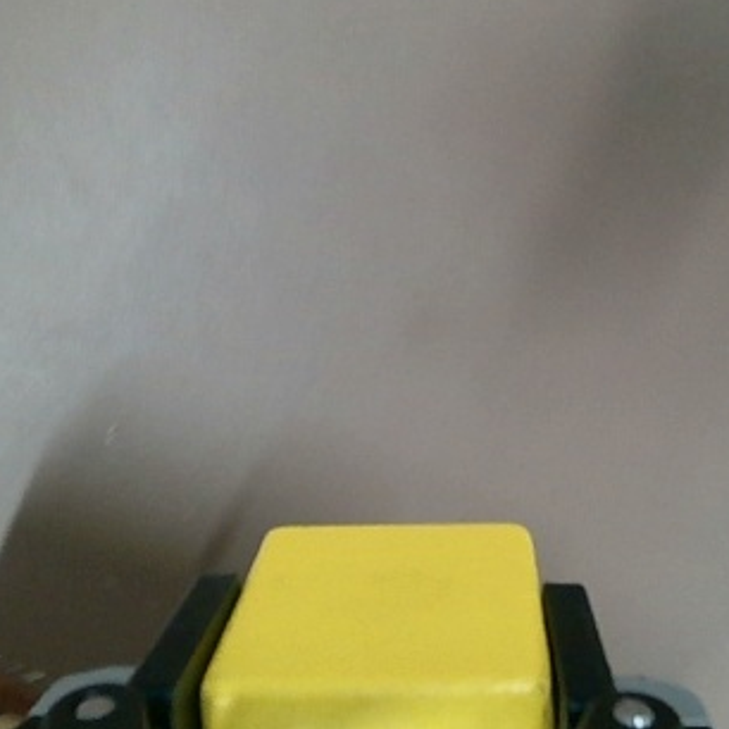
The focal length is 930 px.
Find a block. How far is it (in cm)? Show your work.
Location: (379, 723)
Edge pixels: (203, 694), (549, 694)
Span in pixels = 549 - 203 = 346 px
Real span ≈ 4.7 cm
Distance from the camera = focal length · real span / span in pixels = 930 · 4.7 / 346 = 12.6 cm
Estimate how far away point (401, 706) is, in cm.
12.3
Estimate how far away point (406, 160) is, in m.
0.436
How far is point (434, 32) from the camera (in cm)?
42.4
